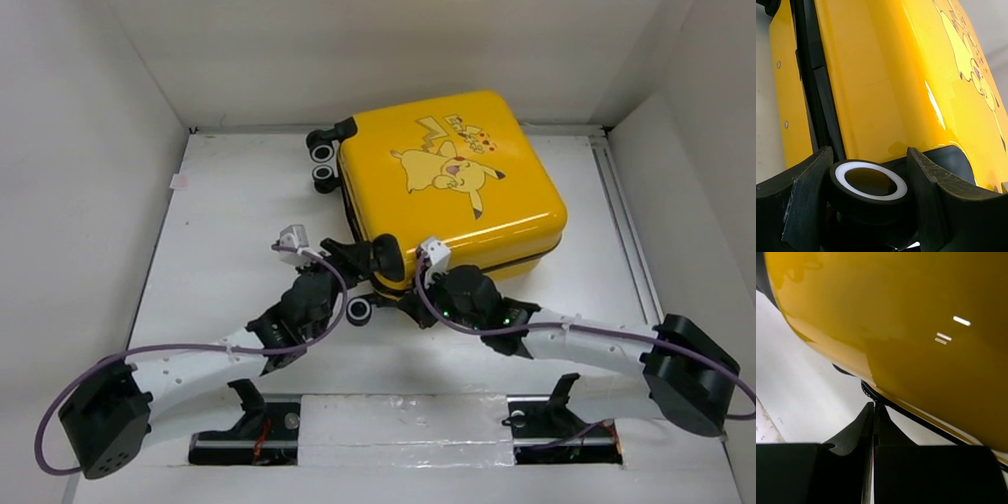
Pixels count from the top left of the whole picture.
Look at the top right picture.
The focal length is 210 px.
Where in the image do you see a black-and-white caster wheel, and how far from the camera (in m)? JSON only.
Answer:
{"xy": [870, 181], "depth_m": 0.133}

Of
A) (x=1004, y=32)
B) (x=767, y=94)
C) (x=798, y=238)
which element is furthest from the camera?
(x=1004, y=32)

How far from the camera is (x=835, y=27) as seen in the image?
0.22 m

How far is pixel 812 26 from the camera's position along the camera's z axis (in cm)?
24.2

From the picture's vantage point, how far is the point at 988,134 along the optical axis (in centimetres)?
25.5

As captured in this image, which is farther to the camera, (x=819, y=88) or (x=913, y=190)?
(x=819, y=88)

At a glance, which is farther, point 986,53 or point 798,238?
point 986,53

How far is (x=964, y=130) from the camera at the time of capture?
19.6 centimetres

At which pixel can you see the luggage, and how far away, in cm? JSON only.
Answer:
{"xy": [882, 79], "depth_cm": 18.6}

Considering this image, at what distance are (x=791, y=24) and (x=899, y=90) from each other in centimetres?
19.6

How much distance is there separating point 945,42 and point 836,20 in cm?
12.7

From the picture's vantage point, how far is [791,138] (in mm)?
255

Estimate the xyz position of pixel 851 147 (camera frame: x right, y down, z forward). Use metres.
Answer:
(-0.029, 0.021, 0.193)

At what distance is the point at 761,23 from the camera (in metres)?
0.32

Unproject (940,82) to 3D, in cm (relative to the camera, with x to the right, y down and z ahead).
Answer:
(5.5, -4.0, 19.2)

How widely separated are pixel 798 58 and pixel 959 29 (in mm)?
237

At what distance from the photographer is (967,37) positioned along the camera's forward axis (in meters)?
0.35

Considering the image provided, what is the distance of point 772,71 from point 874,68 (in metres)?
0.20

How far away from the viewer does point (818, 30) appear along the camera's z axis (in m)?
0.24
